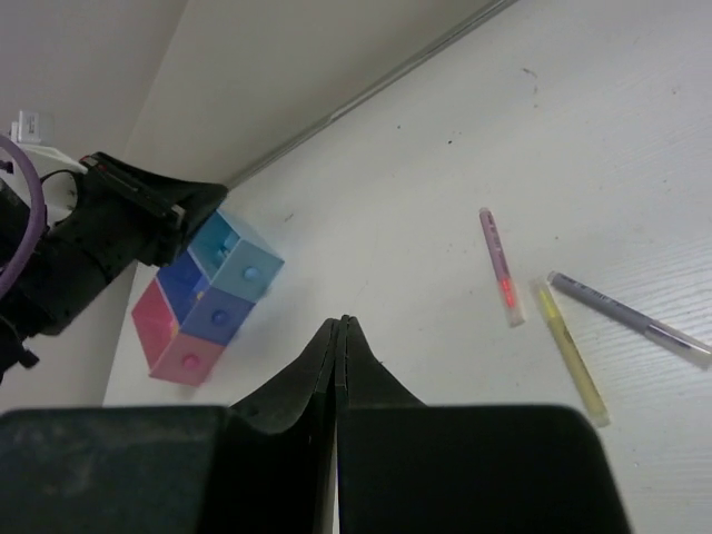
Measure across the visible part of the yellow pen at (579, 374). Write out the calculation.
Physical span ≈ 12.1 cm
Edge pixels: (535, 280), (604, 425)
Span in pixels = sqrt((604 - 535)^2 + (425 - 280)^2) = 161 px
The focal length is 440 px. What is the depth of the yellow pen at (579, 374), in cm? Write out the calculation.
Depth = focal length * physical span / span in pixels = 440 * 12.1 / 161 = 33.1 cm
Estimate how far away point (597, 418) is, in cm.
29.9
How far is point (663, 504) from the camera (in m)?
0.263
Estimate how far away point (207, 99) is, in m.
0.689
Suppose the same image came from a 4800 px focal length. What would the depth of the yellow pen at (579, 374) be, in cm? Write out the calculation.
Depth = focal length * physical span / span in pixels = 4800 * 12.1 / 161 = 360.7 cm
